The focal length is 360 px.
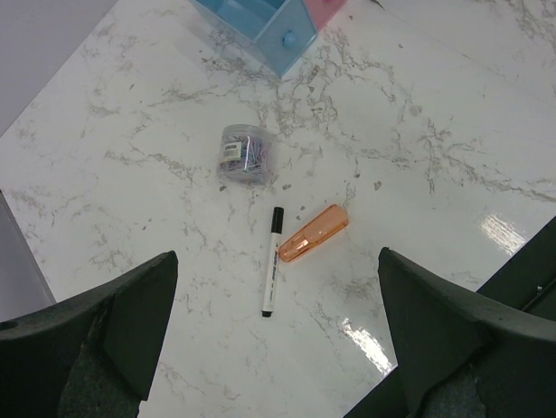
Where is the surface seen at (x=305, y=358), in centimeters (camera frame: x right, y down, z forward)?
(2.8, 15.6, 36.6)

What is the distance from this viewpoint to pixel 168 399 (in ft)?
1.338

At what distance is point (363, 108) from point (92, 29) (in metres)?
0.517

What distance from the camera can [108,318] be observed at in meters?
0.091

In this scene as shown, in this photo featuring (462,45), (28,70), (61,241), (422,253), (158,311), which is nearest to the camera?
(158,311)

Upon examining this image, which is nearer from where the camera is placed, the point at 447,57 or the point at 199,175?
the point at 447,57

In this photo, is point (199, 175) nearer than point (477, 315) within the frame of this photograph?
No

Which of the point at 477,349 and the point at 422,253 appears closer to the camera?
the point at 477,349

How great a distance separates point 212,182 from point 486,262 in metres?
0.320

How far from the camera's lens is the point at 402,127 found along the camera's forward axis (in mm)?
388

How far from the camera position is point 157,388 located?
416 mm

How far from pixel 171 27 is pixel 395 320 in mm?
576

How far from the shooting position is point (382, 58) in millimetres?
416

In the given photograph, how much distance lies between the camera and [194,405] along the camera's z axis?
395 mm

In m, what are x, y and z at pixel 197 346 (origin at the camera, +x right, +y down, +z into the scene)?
(-0.094, 0.161, 0.411)

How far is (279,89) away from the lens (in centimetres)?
45.6

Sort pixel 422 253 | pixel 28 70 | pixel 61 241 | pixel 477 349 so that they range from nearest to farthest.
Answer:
pixel 477 349, pixel 422 253, pixel 61 241, pixel 28 70

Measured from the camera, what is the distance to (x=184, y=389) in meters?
0.404

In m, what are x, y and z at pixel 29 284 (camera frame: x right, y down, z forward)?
(-0.395, 0.120, 0.558)

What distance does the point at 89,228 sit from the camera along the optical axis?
513 mm

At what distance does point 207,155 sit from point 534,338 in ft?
1.459

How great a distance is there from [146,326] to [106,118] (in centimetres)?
52.7

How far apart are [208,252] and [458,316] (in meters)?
0.378
